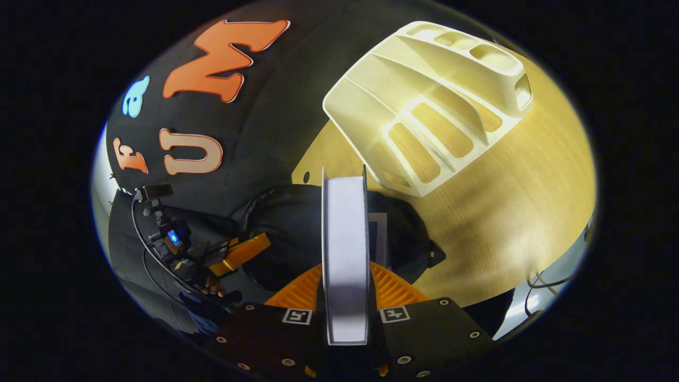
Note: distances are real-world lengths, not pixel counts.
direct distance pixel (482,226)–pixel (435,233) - 9.4 centimetres
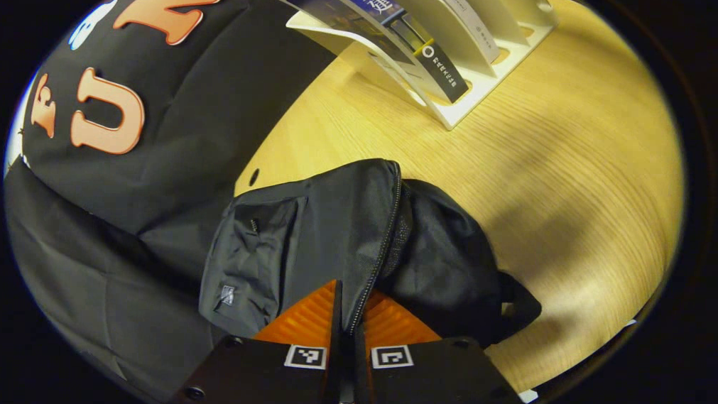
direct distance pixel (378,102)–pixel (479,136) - 18.9 centimetres
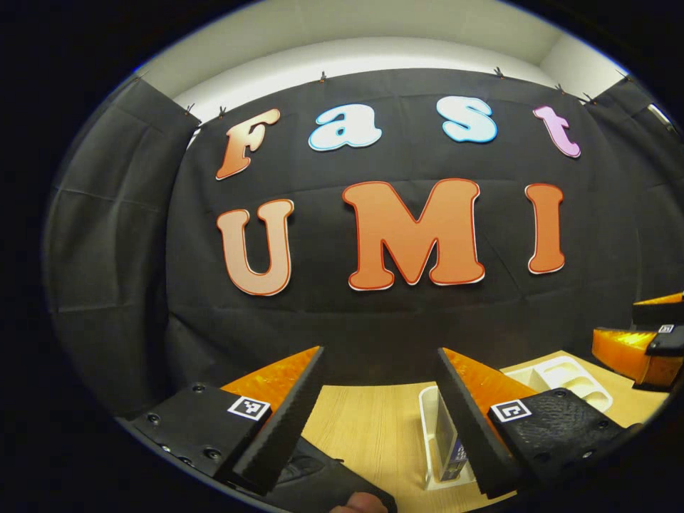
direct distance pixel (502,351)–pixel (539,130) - 85.1 centimetres
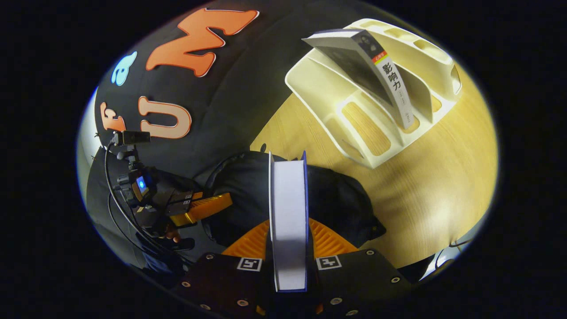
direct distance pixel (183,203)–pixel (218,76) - 50.8 centimetres
